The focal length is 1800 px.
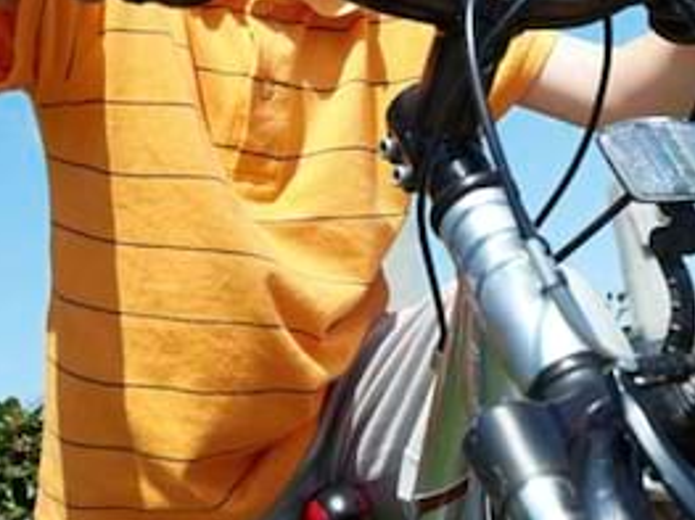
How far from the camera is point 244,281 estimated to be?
241 centimetres

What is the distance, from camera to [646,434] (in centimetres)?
149

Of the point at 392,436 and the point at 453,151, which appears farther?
the point at 392,436

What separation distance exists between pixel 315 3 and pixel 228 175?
0.30m

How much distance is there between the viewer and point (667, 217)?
171 cm

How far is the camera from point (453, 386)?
204 cm

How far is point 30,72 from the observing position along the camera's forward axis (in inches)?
96.8

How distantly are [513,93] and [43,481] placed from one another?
0.89 meters

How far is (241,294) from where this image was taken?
2.40m

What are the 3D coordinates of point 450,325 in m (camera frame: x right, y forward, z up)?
(0.12, 2.04, -0.07)

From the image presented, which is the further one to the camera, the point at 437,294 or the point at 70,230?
the point at 70,230

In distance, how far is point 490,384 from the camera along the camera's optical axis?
183cm

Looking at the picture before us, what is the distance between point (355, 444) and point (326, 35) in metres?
0.60

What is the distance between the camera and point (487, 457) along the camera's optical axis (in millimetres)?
1583

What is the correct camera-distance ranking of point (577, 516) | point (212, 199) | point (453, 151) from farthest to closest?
point (212, 199) > point (453, 151) > point (577, 516)

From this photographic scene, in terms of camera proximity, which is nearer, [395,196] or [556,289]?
[556,289]

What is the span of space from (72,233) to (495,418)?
3.51ft

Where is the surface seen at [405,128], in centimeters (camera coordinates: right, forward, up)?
(6, 191, 14)

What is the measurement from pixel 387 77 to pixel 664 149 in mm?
965

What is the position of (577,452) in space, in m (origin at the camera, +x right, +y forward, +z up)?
(0.19, 1.52, -0.16)

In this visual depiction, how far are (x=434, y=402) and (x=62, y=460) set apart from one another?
65 centimetres

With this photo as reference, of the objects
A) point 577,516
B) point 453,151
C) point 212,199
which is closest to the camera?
point 577,516

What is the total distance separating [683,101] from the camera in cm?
252
